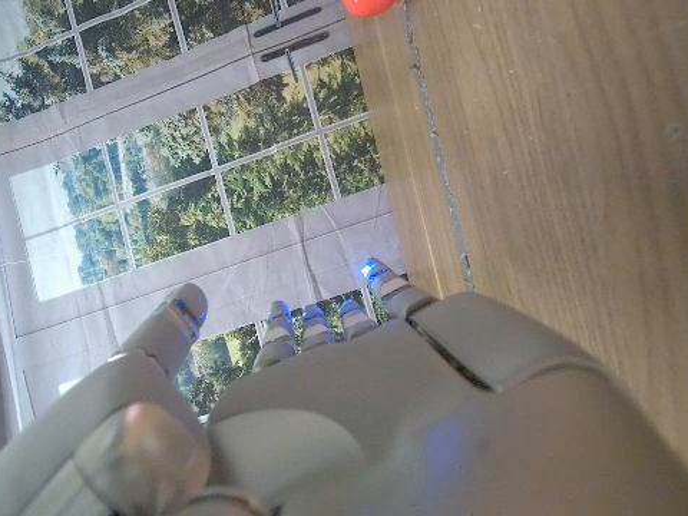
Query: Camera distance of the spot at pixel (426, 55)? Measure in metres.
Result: The depth is 0.285 m.
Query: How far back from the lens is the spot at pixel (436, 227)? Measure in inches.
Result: About 14.4 in.
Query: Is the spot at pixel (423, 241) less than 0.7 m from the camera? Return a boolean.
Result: True
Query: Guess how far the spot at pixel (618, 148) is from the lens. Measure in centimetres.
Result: It's 13.6 cm away.
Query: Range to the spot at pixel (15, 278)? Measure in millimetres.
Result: 531 mm, roughly.
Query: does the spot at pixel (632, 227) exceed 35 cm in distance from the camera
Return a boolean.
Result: False
